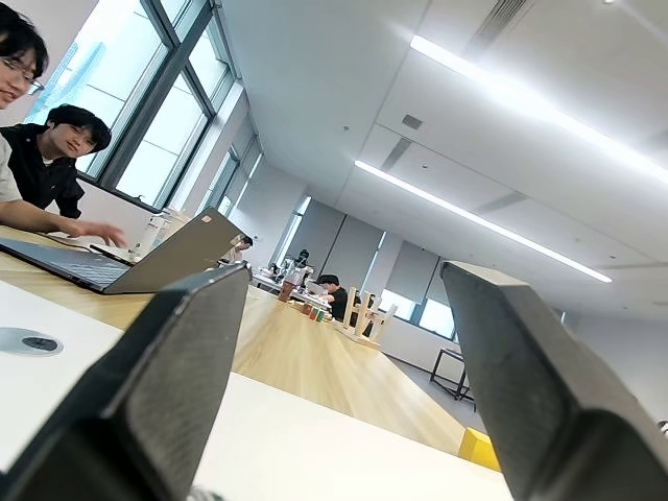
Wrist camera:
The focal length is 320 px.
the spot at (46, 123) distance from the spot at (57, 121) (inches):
2
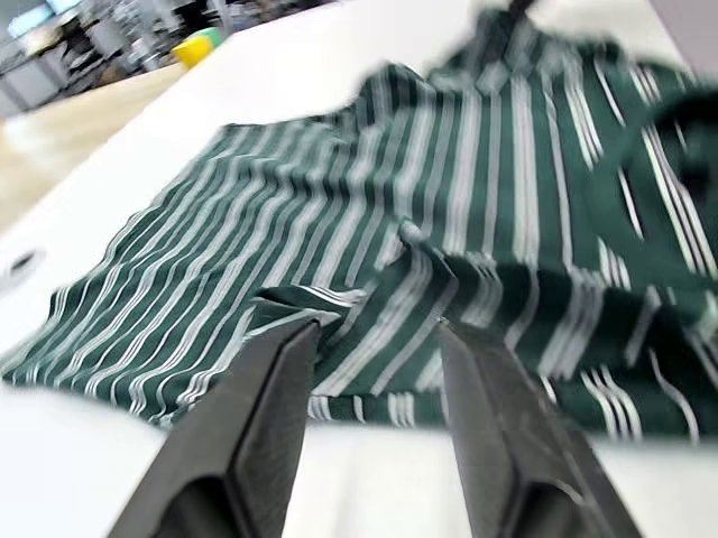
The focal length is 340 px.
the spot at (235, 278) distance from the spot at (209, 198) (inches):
5
